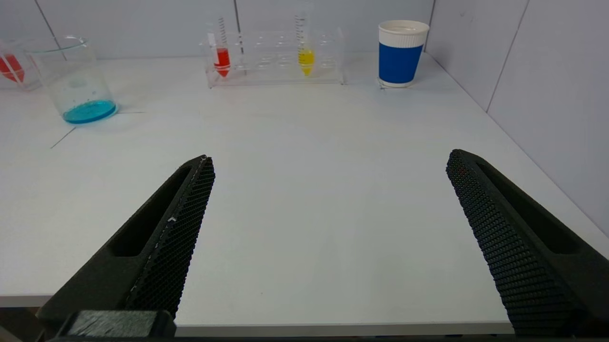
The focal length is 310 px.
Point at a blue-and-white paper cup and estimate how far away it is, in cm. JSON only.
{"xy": [402, 33], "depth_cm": 44.8}
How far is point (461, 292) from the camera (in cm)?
22.5
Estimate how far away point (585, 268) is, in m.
0.07
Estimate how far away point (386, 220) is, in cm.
28.4
